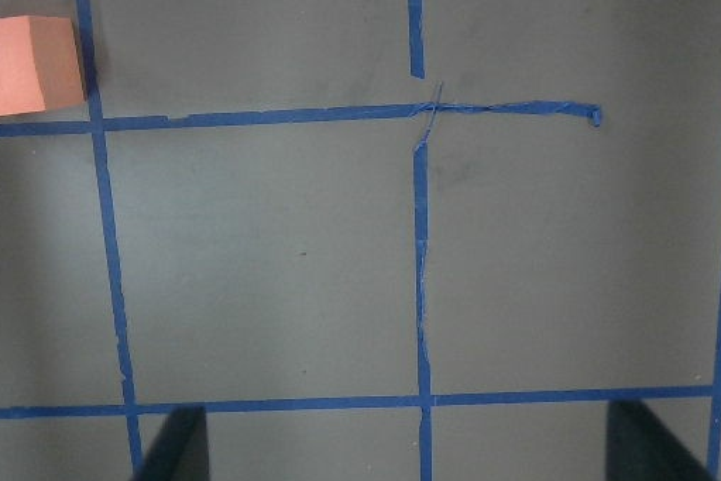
In the wrist view, the vertical jog that puts the tool tip in line with the orange block is 107mm up.
For alignment with the orange block, the direction of travel is left.
Depth-wise, along the approach, the orange block lies in front of the fingers by 282mm.
